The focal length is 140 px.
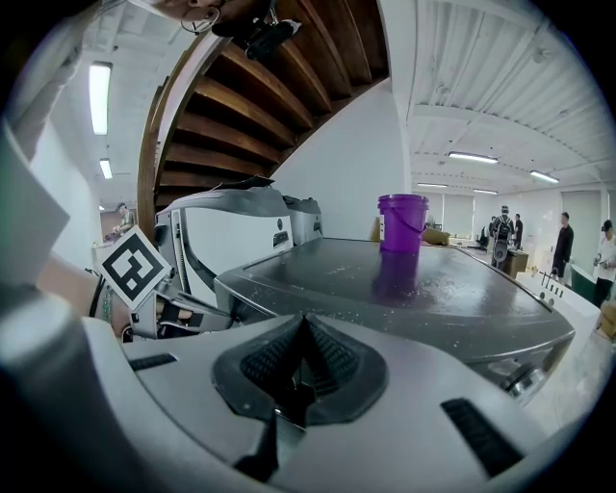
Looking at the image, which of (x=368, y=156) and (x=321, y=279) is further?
(x=368, y=156)

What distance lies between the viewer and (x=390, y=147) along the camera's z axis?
1191 millimetres

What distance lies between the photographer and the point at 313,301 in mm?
179

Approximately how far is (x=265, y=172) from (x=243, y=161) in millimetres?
366

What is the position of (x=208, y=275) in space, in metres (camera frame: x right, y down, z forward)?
(-0.366, 0.117, 0.462)

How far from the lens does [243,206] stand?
1.570 feet

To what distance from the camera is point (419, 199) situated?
36.1 centimetres

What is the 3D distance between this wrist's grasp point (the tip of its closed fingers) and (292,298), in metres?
0.085

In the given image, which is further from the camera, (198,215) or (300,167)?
(300,167)

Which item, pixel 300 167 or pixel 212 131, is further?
pixel 300 167

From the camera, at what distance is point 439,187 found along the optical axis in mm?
4065

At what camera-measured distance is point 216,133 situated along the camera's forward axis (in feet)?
2.883

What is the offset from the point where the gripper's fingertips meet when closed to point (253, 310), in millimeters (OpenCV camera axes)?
(-64, 33, 65)

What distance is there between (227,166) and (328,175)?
105.7 centimetres

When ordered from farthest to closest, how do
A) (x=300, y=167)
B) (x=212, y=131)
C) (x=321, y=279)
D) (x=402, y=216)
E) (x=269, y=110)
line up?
(x=300, y=167) → (x=269, y=110) → (x=212, y=131) → (x=402, y=216) → (x=321, y=279)

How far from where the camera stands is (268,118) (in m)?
1.063

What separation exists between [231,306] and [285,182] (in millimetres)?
1708

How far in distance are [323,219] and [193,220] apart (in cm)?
133.1

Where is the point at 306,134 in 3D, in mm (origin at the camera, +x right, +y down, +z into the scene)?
(-29, -1243, 1426)

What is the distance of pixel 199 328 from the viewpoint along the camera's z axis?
151 mm

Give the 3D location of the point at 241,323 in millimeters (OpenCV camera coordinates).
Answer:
(-107, 125, 201)

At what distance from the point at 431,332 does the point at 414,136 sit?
3528mm

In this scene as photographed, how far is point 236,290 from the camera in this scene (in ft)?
0.665

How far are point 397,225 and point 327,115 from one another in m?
1.609

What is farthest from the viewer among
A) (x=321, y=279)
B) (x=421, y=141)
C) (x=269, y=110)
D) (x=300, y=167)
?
(x=421, y=141)

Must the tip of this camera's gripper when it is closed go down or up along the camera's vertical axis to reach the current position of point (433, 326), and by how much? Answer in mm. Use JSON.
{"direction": "down", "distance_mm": 32}

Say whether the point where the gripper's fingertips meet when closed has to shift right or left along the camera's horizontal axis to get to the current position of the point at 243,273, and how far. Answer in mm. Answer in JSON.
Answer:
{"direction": "left", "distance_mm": 121}
